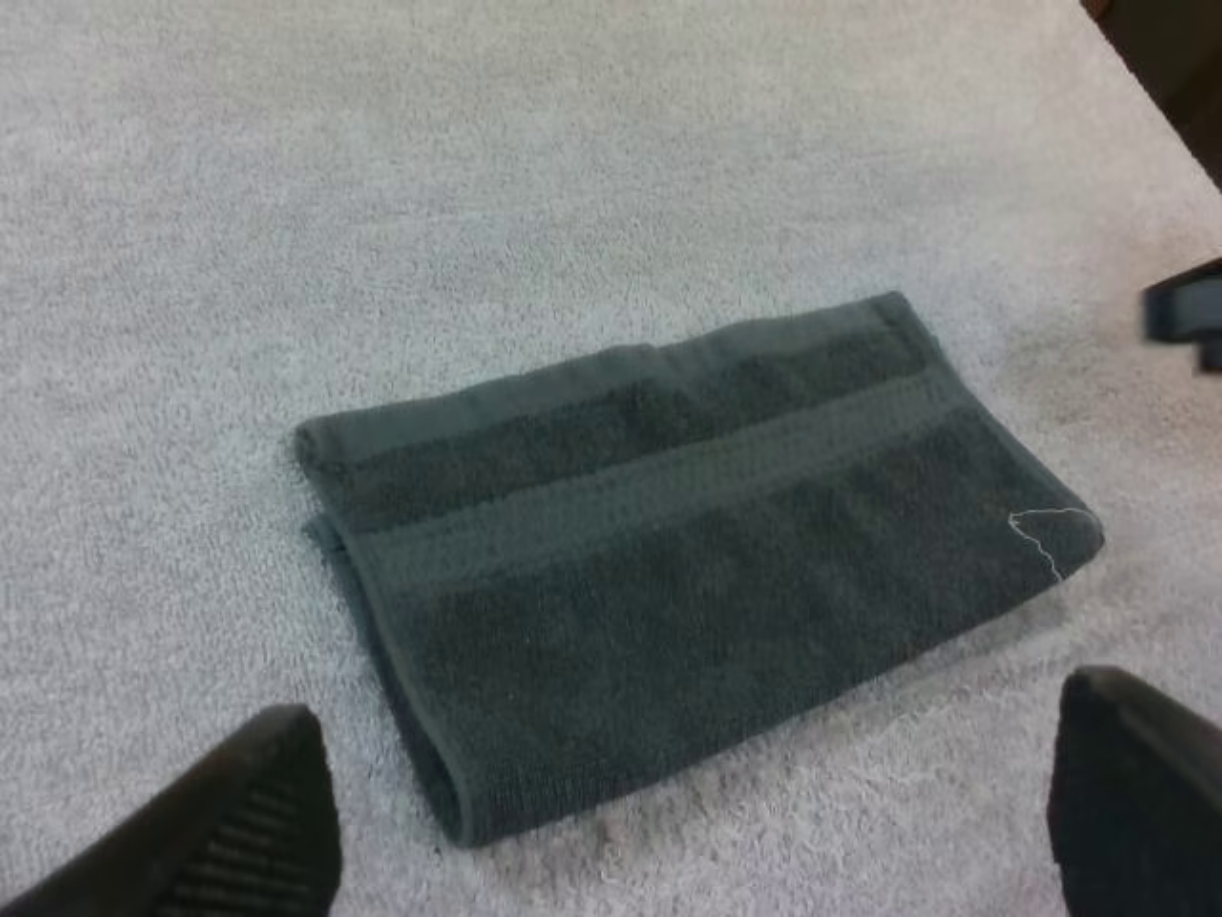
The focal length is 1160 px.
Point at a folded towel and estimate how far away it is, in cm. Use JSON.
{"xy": [688, 554], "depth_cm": 40.9}
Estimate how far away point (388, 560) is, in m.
0.369
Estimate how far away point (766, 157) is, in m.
0.541
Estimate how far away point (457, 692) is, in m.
0.358
